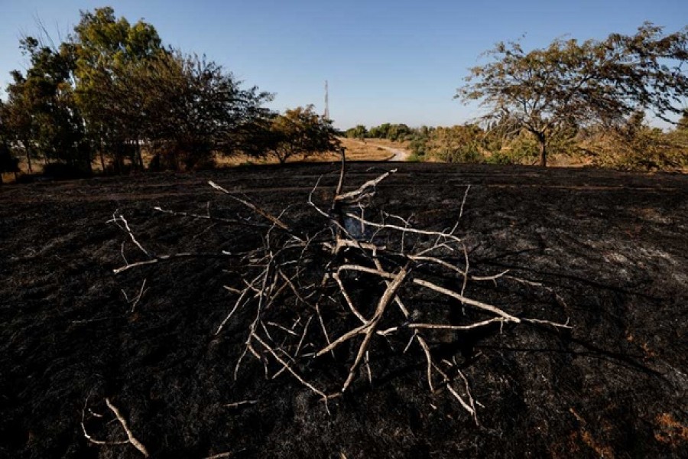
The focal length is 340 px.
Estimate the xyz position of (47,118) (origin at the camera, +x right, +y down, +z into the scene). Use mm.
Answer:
(-13350, -5000, 15211)

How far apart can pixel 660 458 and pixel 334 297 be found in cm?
227

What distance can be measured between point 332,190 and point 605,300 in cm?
463

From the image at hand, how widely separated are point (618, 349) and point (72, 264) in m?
5.40

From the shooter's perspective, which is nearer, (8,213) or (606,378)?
(606,378)

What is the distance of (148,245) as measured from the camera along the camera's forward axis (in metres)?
4.34

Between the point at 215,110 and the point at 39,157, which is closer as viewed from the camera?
the point at 215,110

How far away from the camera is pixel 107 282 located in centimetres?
353

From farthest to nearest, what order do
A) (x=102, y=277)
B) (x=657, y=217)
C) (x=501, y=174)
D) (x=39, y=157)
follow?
(x=39, y=157), (x=501, y=174), (x=657, y=217), (x=102, y=277)

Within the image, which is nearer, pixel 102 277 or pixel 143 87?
pixel 102 277

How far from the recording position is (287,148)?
52.3ft

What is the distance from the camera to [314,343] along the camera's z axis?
2.70 metres

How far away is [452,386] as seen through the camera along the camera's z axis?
2.24 m

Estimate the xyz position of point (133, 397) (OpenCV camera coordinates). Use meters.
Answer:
(-1.39, 1.11, 2.23)

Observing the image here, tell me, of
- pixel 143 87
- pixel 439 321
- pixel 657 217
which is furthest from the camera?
pixel 143 87

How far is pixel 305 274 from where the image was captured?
11.9ft

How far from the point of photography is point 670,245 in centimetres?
406

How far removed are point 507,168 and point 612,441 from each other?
343 inches

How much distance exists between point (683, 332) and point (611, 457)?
1514mm

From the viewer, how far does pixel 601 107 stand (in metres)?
11.0

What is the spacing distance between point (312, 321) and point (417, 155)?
28.5 meters

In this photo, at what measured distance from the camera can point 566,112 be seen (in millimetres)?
11484

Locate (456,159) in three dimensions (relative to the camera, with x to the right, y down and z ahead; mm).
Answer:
(7164, -4444, 21500)
